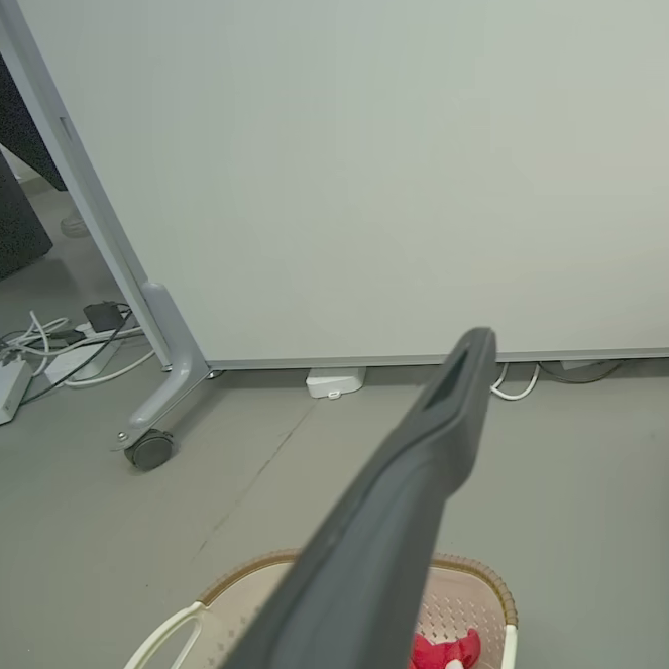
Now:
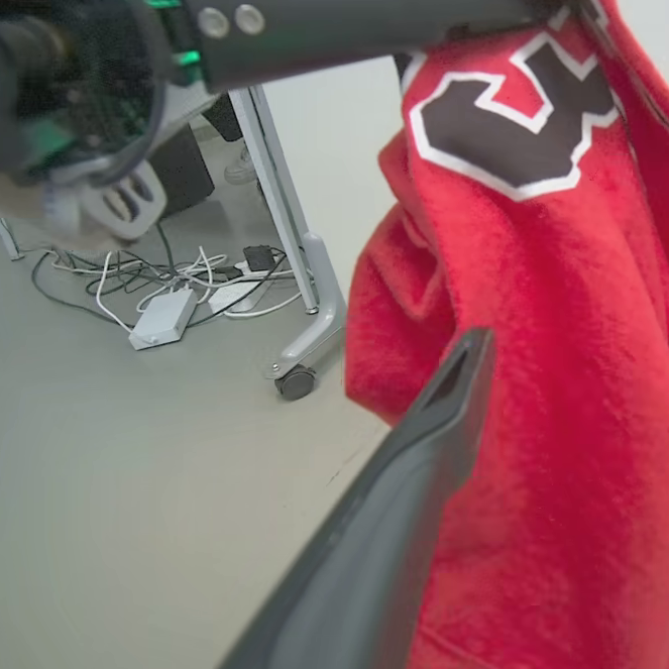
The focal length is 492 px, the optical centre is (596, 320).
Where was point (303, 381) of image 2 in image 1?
[158, 448]
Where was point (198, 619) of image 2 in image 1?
out of view
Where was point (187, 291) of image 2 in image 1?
[19, 363]
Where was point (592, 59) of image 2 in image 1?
moved
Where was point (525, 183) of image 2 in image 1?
moved
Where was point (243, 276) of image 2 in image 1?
[86, 339]
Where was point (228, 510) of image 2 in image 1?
[78, 605]
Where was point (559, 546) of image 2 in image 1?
moved
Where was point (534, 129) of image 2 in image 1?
moved
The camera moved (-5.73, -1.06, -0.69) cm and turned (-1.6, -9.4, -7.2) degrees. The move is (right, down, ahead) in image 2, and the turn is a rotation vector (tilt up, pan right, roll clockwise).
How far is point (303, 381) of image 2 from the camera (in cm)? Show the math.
Match in image 1: (158, 448)
Lens distortion: too large to triangulate
Estimated depth ≈ 88.1 cm
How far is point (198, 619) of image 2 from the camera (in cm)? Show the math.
Match in image 1: out of view, so can't triangulate
Estimated depth ≈ 56.1 cm
